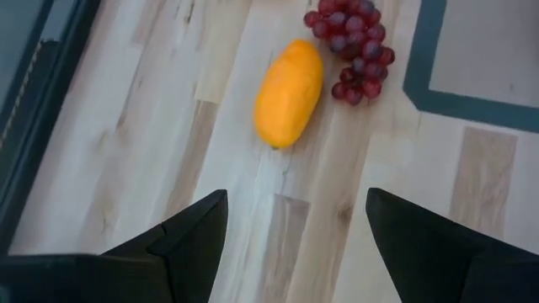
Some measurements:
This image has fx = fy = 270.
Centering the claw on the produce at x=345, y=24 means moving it 6.4cm to the right and 8.5cm up.
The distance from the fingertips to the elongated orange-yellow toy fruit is 17.7cm.
